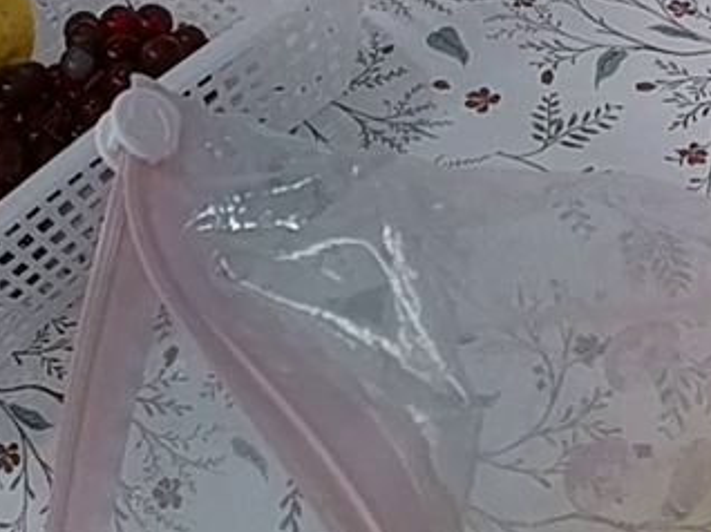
Distance from camera: which is greater, the point at (354,5) or the point at (327,121)?
a) the point at (354,5)
b) the point at (327,121)
b)
Distance from camera: which is greater, the point at (423,1) or the point at (441,363)?
a) the point at (441,363)
b) the point at (423,1)
b)
Tell me if the point at (671,249) is beyond 50 cm from the camera.
a) No
b) Yes
a)
how far away is the point at (477,340) from the camera in this shot
a) 19.5 cm
b) 47.7 cm
c) 12.4 cm
d) 30.5 cm
d)
Estimate the camera's range to the point at (620,168).
a) 15.6 cm
b) 33.5 cm
b)
Can you measure the point at (671,249) to the point at (423,1)?
a) 20.6 cm
b) 2.7 cm
c) 5.4 cm
d) 10.5 cm
a)
How far is the point at (441,363) located from the point at (477,340)?
1.8 cm
Quick check: how far is the point at (354,5) from the point at (620,168)?
a) 27.4 cm
b) 14.1 cm
b)
